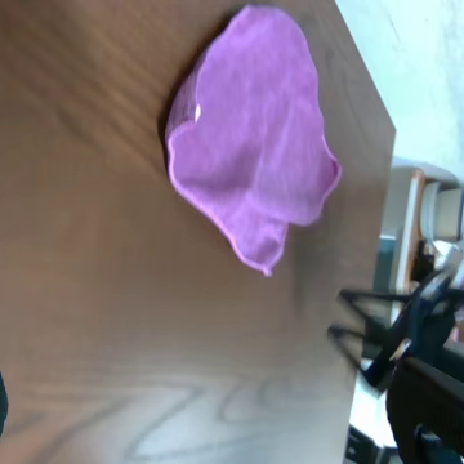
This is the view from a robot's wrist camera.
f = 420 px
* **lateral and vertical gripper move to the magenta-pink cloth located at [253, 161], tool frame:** right by 2.5 in, down by 1.9 in
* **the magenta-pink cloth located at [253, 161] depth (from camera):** 16.5 in
